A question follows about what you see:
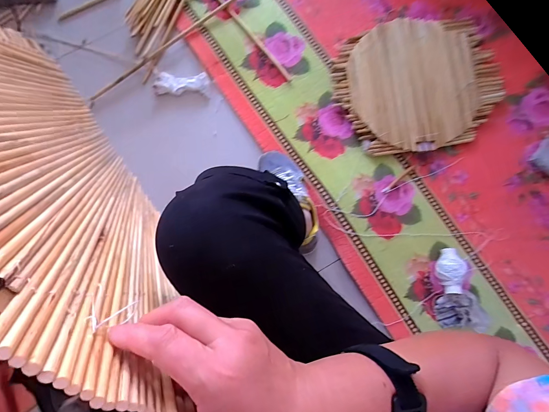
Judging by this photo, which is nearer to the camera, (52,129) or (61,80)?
(52,129)

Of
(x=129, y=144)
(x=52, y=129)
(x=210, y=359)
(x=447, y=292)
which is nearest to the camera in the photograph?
(x=210, y=359)

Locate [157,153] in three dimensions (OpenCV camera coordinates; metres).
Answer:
(-0.292, -0.131, 0.733)

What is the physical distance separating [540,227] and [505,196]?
12.6 centimetres

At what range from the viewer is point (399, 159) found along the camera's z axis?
720mm

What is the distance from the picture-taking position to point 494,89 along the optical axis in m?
0.748

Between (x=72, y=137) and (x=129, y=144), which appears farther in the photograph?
(x=129, y=144)

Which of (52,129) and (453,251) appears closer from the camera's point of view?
(52,129)

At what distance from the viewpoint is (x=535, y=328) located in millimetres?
684

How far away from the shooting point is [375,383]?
0.215 meters

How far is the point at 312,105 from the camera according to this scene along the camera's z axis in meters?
0.736

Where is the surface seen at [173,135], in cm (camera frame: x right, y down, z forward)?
(-25.6, -18.0, 74.1)

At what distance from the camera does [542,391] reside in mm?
213

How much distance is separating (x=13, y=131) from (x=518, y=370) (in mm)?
484

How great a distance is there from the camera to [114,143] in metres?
0.725

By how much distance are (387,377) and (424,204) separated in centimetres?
56.7

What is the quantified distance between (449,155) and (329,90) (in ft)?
1.105

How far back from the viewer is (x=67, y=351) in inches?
5.82

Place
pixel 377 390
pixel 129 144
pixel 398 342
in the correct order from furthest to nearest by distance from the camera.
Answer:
pixel 129 144, pixel 398 342, pixel 377 390

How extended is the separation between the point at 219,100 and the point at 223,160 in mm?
154

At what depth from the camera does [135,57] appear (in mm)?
747

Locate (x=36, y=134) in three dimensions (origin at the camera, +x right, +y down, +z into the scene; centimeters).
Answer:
(-24.1, -7.2, 29.6)

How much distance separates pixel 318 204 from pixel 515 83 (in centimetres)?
62.4
